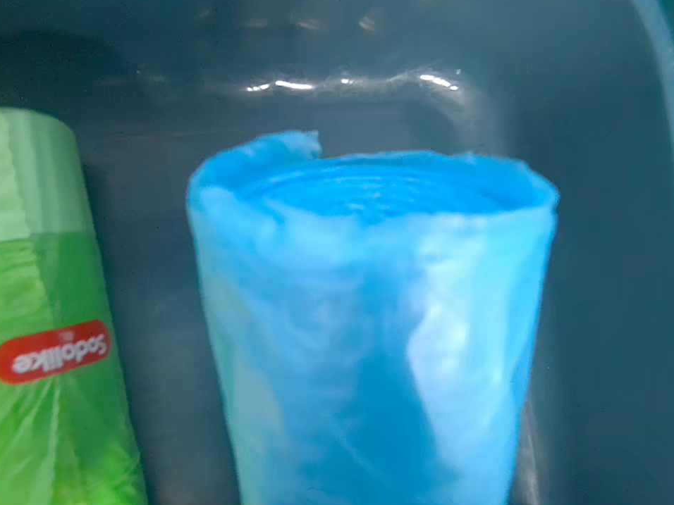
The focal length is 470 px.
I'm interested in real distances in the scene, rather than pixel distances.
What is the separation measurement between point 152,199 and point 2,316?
5.1 cm

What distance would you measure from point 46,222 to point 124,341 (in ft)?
0.15

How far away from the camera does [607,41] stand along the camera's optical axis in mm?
121

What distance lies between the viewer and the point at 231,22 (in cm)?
12.9

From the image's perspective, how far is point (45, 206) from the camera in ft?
0.36

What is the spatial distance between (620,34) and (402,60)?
0.224 feet

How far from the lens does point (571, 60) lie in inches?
5.22

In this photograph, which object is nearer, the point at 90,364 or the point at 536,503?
the point at 90,364

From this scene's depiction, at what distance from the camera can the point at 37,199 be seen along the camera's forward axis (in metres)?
0.11

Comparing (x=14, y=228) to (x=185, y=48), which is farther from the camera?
(x=185, y=48)

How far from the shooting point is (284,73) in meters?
0.15

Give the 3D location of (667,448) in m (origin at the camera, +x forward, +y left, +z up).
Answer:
(0.130, -0.094, -0.052)

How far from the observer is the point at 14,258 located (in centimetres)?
10.5

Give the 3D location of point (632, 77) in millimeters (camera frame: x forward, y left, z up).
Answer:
(119, -79, 43)

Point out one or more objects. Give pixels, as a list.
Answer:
- blue roll [373, 353]

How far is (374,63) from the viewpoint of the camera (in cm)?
15.9

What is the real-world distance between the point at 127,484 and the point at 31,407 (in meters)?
0.03
